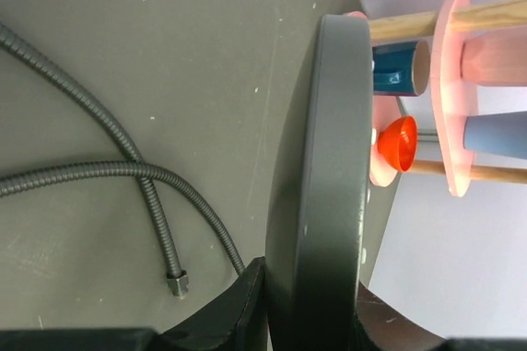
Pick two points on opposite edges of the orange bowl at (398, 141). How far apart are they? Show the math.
Real span ≈ 9.6 cm
Edges: (397, 120), (397, 169)
Apparent span = 169 - 120 = 49 px
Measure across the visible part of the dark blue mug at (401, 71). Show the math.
Real span ≈ 7.8 cm
Edges: (401, 43), (402, 95)
Apparent span = sqrt((402 - 401)^2 + (95 - 43)^2) = 52 px
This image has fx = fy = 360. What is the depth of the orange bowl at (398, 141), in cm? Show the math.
Depth = focal length * real span / apparent span = 360 * 9.6 / 49 = 70.5 cm
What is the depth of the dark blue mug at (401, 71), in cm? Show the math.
Depth = focal length * real span / apparent span = 360 * 7.8 / 52 = 54.0 cm
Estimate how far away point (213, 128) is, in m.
0.422
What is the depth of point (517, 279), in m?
0.801
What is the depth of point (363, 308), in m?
0.092
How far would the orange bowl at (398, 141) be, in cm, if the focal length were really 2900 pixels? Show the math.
Depth = focal length * real span / apparent span = 2900 * 9.6 / 49 = 568.2 cm
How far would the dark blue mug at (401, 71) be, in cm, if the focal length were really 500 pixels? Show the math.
Depth = focal length * real span / apparent span = 500 * 7.8 / 52 = 75.0 cm
